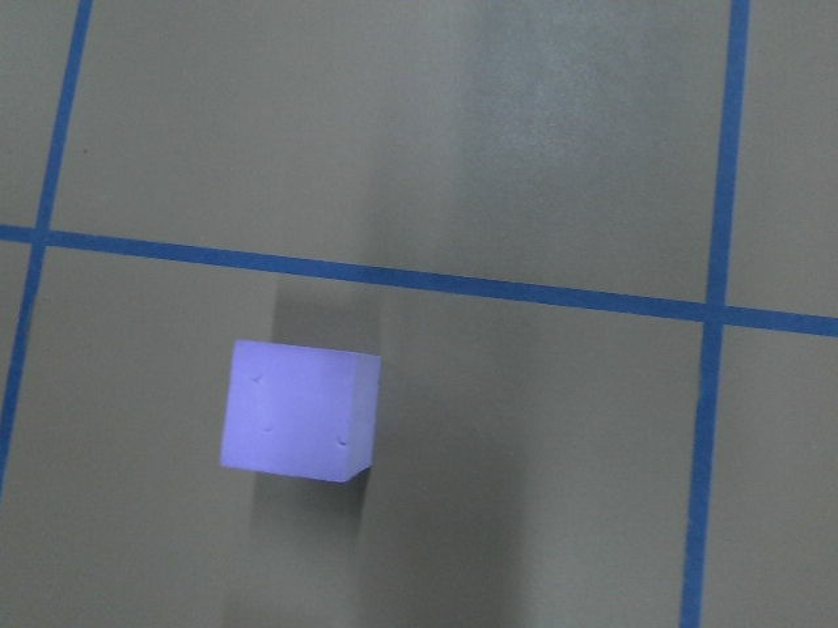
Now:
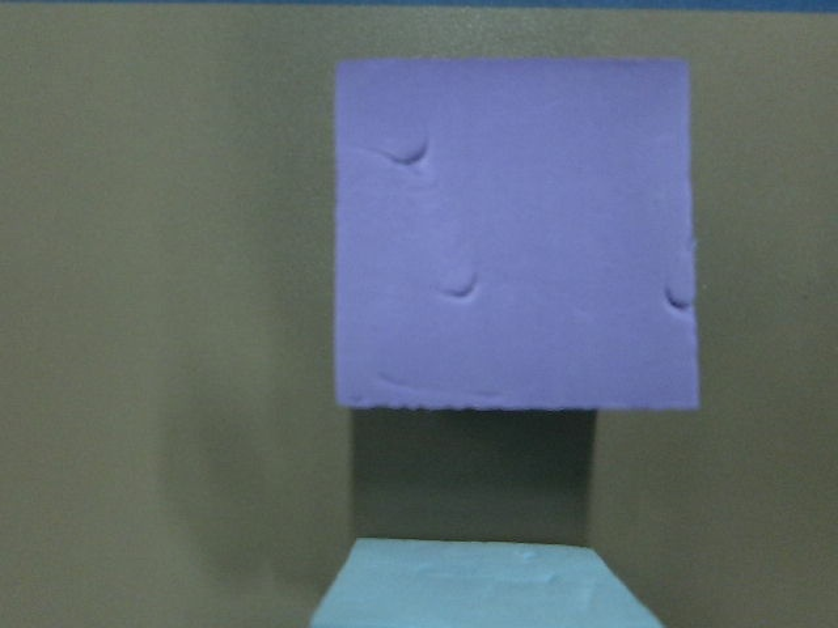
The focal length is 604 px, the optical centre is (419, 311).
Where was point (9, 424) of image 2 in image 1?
[107, 452]
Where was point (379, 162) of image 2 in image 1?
[245, 379]
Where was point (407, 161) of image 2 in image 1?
[255, 379]
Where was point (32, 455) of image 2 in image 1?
[115, 468]
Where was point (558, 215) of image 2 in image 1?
[304, 405]
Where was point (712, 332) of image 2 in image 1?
[427, 447]
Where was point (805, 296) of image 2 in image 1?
[473, 434]
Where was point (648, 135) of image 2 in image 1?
[338, 379]
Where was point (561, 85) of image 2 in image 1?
[311, 358]
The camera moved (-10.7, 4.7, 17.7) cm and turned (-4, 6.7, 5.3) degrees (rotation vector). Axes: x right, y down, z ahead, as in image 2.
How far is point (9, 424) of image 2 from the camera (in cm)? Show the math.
In image 1: (107, 452)
Lens distortion: small
With the camera's turn undone = (107, 452) rotated by (4, -6.7, -5.3) degrees = (31, 449)
Parallax in y = 449 - 424 = 25 px
Pixels from centre = 449 - 311 = 138 px
Depth = (focal length · move down - pixels from centre · move ahead) / parallax = (604 · 4.7 - 138 · 17.7) / 25 = (2838.8 - 2442.6) / 25 = 396.2 / 25 = 15.8 cm
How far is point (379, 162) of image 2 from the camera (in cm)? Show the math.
In image 1: (245, 379)
Lens distortion: small
With the camera's turn undone = (245, 379) rotated by (4, -6.7, -5.3) degrees = (172, 358)
Parallax in x = 172 - 379 = -207 px
Pixels from centre = 172 - 419 = -247 px
Depth = (focal length · move right - pixels from centre · move ahead) / parallax = (604 · (-10.7) - (-247) · 17.7) / (-207) = (-6462.8 - (-4371.9)) / (-207) = -2090.9 / (-207) = 10.1 cm
